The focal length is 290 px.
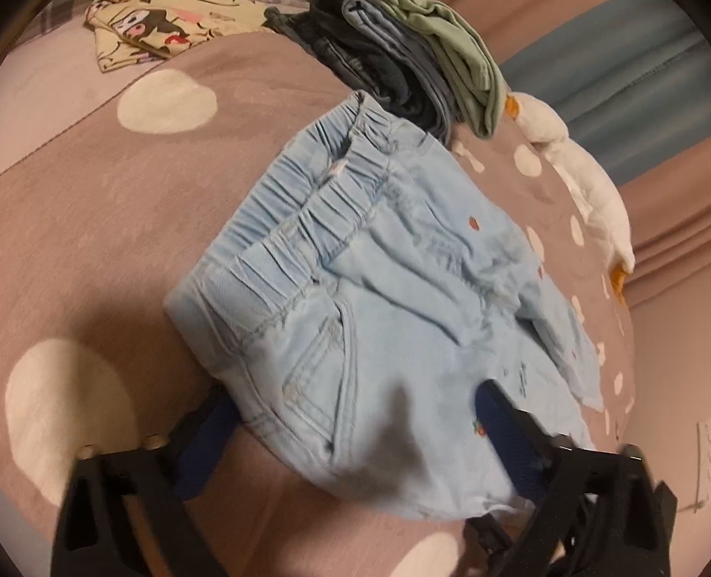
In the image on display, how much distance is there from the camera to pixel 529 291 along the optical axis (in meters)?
0.215

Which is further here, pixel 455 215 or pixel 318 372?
pixel 455 215

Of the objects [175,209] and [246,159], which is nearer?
[175,209]

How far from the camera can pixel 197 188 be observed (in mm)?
120

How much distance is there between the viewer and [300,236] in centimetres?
12.9

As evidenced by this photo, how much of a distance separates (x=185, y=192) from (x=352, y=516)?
0.553 feet

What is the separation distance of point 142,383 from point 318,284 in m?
0.087

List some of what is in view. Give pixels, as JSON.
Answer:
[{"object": "printed cloth", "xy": [161, 27]}]

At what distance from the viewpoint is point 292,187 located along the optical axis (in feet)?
0.455

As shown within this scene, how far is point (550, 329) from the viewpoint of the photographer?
0.769 ft

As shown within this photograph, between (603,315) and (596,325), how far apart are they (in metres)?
0.047

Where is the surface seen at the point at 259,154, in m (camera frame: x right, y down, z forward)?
(-0.056, -0.079, 0.150)

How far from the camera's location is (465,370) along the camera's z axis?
171 millimetres

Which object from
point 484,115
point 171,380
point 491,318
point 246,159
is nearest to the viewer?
point 171,380

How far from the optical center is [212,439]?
0.074 meters

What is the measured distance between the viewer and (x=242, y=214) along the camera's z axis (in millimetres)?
118

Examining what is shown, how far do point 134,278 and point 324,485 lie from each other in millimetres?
114

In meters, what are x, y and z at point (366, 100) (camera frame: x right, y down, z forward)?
(0.009, -0.154, 0.198)
